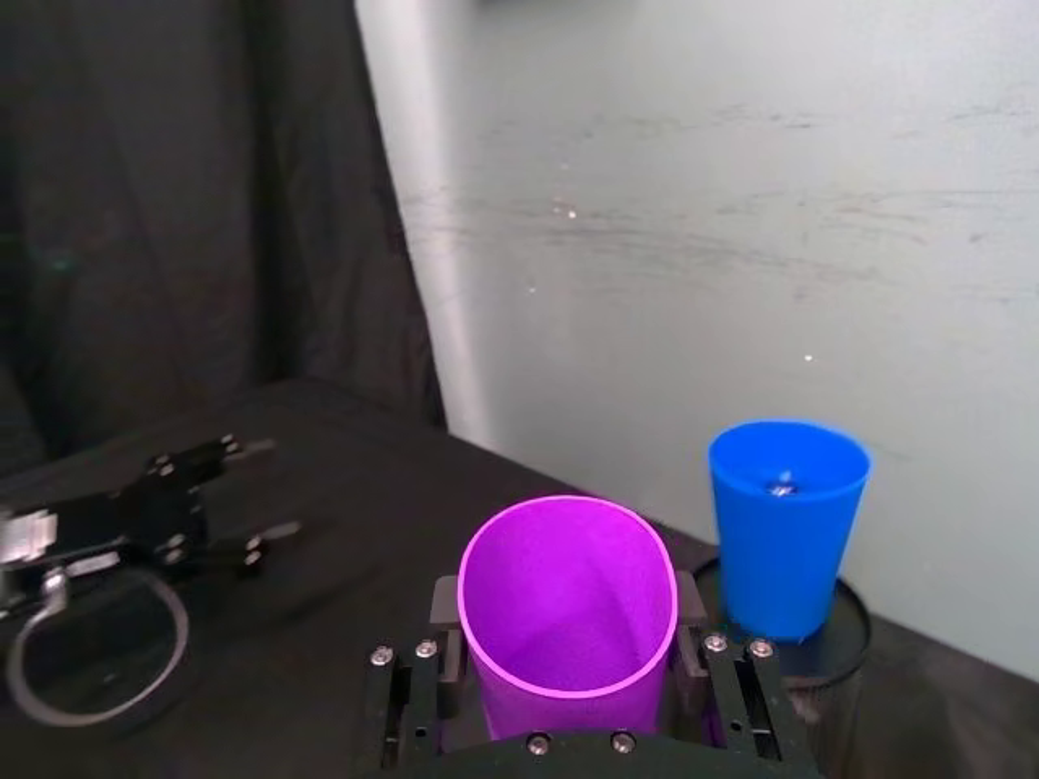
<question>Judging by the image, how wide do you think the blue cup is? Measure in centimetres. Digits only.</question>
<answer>5.1</answer>
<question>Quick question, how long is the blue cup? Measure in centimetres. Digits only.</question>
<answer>9.3</answer>
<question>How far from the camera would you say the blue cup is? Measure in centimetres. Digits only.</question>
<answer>23.6</answer>
